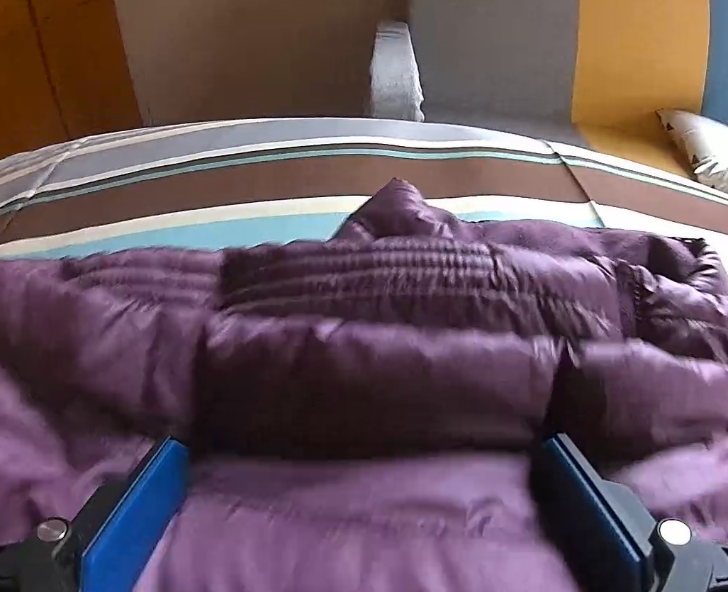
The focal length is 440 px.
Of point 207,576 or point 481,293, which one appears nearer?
point 207,576

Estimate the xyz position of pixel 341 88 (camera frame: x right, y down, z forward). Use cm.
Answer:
(-6.6, -62.6, 121.2)

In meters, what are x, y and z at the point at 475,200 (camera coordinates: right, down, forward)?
(0.063, -0.054, 0.237)

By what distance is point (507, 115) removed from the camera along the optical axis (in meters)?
0.830

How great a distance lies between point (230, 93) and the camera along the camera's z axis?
1271 mm

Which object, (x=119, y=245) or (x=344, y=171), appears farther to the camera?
(x=344, y=171)

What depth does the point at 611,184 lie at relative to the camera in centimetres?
26.6

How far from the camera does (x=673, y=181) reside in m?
0.293

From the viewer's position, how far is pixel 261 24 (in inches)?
43.19

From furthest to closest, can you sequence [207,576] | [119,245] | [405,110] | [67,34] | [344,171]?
[67,34]
[405,110]
[344,171]
[119,245]
[207,576]

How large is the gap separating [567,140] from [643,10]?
1.301 feet

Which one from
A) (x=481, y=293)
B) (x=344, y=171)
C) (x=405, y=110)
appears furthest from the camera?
(x=405, y=110)

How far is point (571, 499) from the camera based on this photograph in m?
0.082

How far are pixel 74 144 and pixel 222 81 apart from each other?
1.057 meters

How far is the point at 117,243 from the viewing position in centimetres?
22.7

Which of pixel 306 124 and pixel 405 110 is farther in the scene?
pixel 405 110

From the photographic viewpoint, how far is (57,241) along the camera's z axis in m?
0.237

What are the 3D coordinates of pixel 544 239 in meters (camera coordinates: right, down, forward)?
(0.077, -0.025, 0.174)

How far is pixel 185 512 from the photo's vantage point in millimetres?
89

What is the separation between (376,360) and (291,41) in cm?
129.7

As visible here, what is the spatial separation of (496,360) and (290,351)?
2.08 inches

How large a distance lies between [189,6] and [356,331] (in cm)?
143.6

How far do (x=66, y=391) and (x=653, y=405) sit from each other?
0.172 m
